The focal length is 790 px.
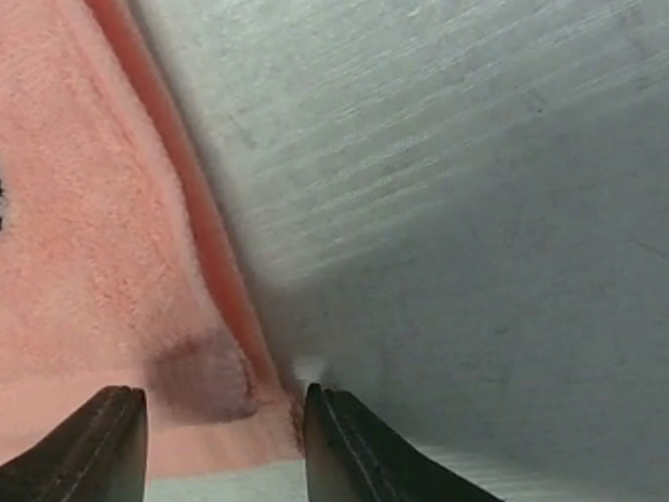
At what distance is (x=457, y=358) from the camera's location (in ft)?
0.454

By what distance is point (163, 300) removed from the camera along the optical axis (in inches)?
5.77

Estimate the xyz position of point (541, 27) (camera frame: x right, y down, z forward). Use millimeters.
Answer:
(27, -30, 112)

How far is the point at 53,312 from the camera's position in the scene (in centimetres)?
15.6

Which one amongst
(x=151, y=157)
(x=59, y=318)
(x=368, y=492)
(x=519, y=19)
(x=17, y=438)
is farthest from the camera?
(x=17, y=438)

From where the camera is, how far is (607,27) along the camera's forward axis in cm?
10.9

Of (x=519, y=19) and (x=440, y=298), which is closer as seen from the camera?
(x=519, y=19)

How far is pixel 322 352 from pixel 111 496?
0.054 m

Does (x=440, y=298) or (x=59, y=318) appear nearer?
(x=440, y=298)

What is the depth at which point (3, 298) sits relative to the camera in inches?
6.26

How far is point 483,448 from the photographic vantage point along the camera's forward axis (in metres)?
0.145

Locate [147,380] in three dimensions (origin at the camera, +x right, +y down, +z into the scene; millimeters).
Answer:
(-38, 27, 158)

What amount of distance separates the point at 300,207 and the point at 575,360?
2.00 inches

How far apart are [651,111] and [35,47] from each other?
0.313 feet

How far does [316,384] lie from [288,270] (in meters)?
0.022

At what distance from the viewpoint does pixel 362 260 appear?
0.448 feet

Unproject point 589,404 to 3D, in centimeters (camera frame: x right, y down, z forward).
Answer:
(4.1, 2.5, 13.3)

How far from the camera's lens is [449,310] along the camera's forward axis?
13.5 cm

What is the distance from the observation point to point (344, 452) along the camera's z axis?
106 mm

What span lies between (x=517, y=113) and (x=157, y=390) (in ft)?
0.288

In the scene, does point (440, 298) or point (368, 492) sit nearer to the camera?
point (368, 492)

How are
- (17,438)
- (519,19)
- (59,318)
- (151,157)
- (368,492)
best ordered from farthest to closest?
(17,438)
(59,318)
(151,157)
(519,19)
(368,492)

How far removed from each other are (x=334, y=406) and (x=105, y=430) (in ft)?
0.121
